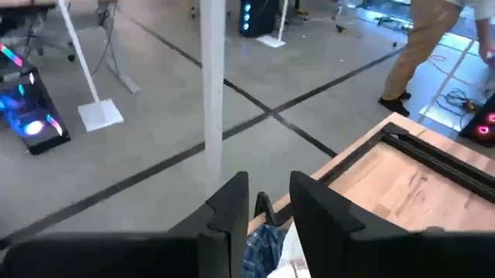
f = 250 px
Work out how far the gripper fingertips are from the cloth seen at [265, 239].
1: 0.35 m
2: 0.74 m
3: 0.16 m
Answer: 1
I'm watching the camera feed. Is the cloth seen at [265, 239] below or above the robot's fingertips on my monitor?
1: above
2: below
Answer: 2
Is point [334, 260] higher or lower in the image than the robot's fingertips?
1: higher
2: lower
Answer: 2
